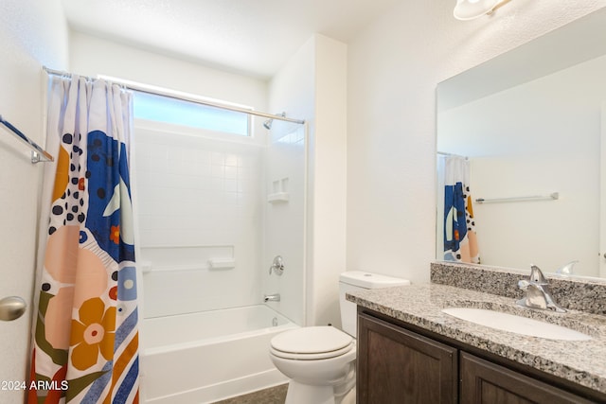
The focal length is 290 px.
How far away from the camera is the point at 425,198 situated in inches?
62.3

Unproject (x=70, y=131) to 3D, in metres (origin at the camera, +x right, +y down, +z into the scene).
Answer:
(-1.20, -0.37, 1.49)

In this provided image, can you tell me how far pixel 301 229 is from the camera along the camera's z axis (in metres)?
2.20

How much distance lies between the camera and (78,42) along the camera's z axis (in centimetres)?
218

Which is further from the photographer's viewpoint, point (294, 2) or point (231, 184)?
point (231, 184)

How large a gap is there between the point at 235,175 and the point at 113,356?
1720 millimetres

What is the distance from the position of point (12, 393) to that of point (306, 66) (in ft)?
7.84

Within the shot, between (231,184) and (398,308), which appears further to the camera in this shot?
(231,184)

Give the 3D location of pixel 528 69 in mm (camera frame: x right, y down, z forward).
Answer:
(935, -549, 1198)

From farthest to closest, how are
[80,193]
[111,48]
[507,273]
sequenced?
[111,48] > [80,193] > [507,273]

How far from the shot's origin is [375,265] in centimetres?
188

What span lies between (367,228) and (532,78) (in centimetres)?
115

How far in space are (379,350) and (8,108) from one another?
1578 millimetres

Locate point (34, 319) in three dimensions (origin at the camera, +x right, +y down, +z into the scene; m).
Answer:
(-1.26, 0.55, 1.36)

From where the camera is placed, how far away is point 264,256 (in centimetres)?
288

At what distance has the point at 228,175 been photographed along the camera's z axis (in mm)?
2770

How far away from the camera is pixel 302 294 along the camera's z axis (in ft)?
6.99

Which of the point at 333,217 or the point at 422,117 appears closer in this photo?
the point at 422,117

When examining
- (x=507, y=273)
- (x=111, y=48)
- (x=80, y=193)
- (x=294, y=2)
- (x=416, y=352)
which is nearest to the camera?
(x=416, y=352)

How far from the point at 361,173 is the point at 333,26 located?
3.45 feet

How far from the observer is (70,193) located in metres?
1.47

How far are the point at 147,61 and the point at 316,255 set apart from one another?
213cm

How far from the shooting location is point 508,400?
69 cm
